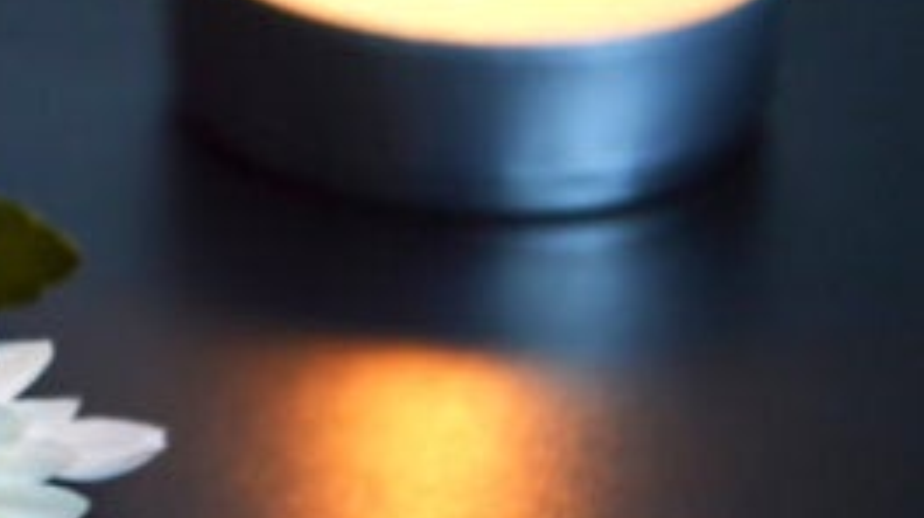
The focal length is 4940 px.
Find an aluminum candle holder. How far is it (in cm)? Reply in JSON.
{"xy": [467, 103], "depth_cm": 33.0}
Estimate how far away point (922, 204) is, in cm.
34.5
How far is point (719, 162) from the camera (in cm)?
34.5
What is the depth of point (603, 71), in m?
0.33
